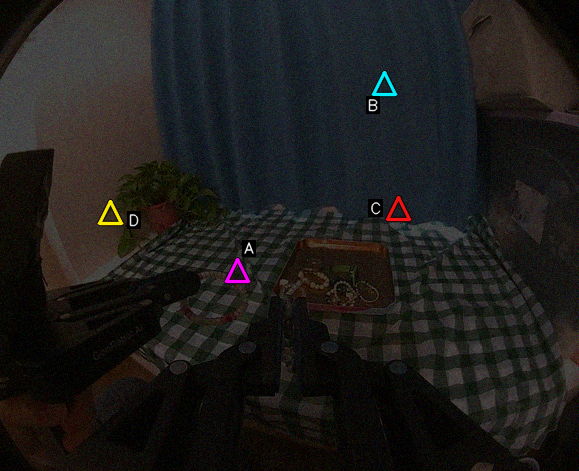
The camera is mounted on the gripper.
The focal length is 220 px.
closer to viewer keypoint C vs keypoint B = keypoint B
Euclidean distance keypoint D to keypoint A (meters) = 0.615
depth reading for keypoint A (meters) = 0.552
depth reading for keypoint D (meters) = 0.665
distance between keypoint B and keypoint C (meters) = 0.391
